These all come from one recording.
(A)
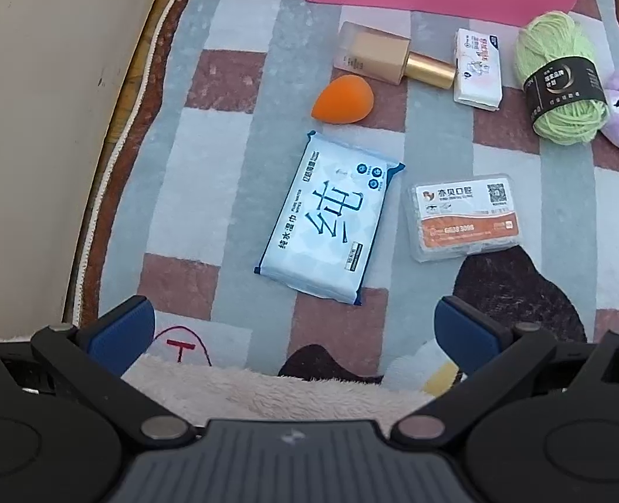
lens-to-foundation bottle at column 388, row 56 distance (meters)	0.343
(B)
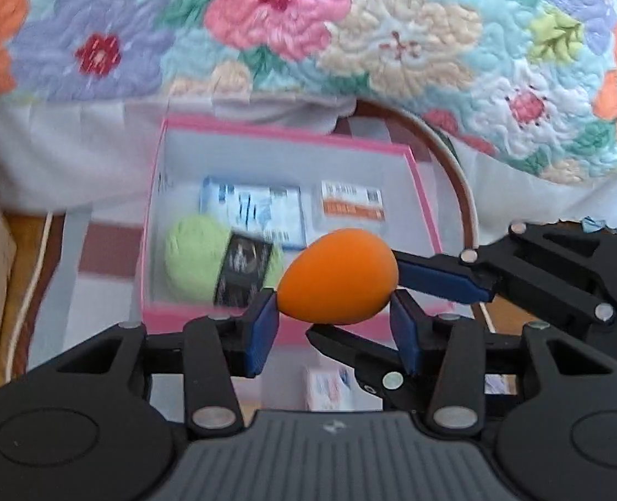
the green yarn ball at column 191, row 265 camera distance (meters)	0.362
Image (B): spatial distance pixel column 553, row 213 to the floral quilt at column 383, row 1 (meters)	0.389
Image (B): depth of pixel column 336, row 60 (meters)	0.384
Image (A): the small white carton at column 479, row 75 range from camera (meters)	0.350
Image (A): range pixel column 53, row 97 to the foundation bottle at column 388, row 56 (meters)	0.277
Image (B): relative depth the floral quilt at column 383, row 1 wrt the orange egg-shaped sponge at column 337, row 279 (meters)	0.156
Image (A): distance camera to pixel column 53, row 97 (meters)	0.277
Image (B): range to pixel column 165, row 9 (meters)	0.324
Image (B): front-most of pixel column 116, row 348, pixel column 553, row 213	pixel column 116, row 348
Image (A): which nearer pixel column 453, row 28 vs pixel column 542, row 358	pixel column 542, row 358
